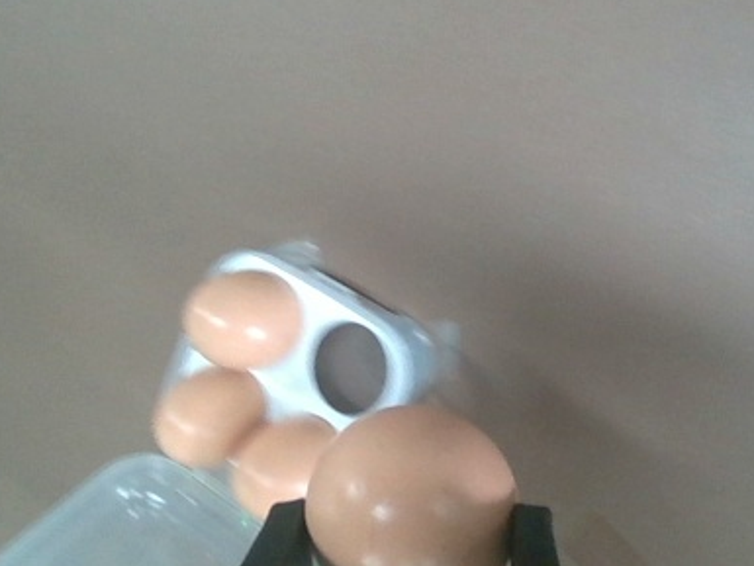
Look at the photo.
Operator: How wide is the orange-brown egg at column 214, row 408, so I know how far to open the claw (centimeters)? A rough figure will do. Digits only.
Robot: 4
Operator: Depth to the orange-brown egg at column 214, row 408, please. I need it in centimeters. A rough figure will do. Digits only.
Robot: 30
